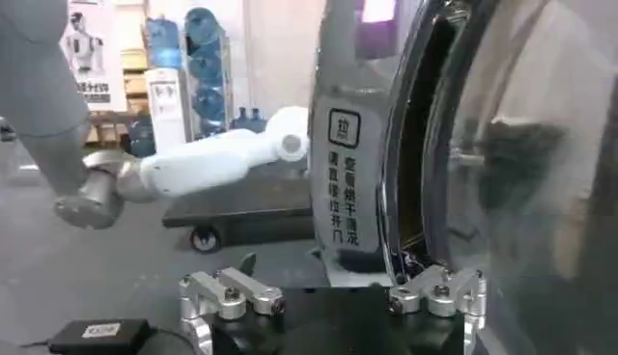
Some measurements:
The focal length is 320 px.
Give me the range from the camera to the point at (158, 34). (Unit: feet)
roughly 9.3 ft
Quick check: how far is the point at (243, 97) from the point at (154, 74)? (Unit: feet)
roughly 2.8 ft
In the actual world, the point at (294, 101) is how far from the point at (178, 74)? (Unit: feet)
roughly 3.6 ft
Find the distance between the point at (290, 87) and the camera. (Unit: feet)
roughly 10.5 ft
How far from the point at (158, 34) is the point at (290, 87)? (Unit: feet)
roughly 4.1 ft
